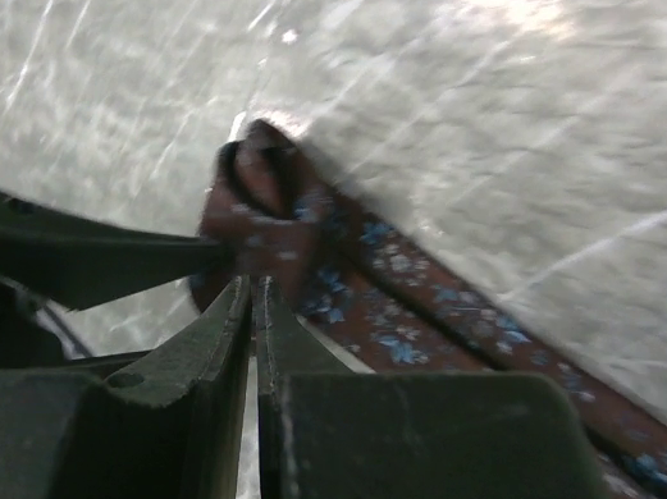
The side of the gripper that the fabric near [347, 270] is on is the right.
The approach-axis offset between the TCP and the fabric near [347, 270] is 1.7in.
